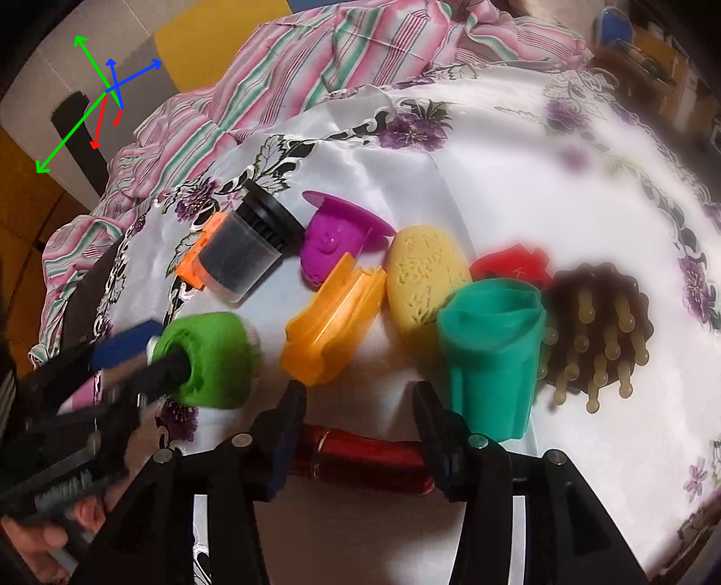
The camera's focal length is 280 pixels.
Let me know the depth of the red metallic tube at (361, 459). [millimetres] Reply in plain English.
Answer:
Measured from the camera, the red metallic tube at (361, 459) is 100 mm away.
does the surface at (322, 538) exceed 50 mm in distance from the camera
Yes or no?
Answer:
Yes
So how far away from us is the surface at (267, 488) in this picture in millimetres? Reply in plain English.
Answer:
From the look of it, the surface at (267, 488) is 63 mm from the camera.
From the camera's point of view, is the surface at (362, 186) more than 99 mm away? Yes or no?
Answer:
Yes
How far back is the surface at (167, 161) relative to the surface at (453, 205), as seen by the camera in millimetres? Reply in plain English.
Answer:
Behind the surface at (453, 205), at a greater camera distance, sits the surface at (167, 161), by 221 mm.
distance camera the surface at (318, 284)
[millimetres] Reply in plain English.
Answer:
Measured from the camera, the surface at (318, 284) is 150 mm away.
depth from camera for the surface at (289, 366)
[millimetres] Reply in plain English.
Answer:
The distance from the camera to the surface at (289, 366) is 126 mm.
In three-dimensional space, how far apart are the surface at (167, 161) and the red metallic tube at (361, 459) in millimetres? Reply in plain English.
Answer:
The surface at (167, 161) and the red metallic tube at (361, 459) are 587 mm apart.
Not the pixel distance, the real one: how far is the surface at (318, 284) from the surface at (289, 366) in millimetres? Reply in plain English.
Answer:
Measured in 3D, the distance from the surface at (318, 284) to the surface at (289, 366) is 49 mm.
